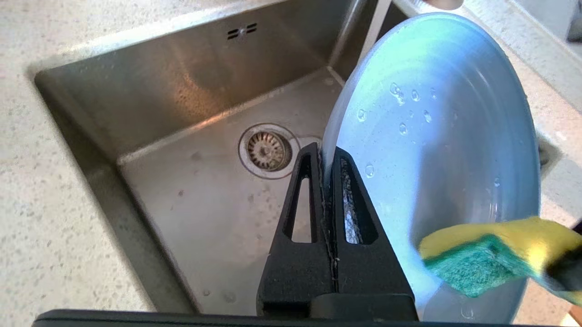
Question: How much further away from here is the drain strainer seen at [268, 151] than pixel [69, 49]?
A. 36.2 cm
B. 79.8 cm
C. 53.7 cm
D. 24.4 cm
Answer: D.

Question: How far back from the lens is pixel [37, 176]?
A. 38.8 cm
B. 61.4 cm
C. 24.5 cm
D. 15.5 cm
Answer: C.

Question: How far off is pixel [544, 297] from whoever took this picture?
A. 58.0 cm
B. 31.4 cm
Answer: B.

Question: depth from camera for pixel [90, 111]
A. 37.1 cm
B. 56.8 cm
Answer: A.

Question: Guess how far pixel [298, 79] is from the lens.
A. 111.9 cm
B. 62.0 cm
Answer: B.

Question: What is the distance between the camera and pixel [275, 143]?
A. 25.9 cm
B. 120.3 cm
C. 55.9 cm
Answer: C.

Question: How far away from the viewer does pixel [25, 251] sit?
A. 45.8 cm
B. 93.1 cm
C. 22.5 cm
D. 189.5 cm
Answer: C.

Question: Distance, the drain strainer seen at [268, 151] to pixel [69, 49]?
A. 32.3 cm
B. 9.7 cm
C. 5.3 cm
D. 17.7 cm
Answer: A.

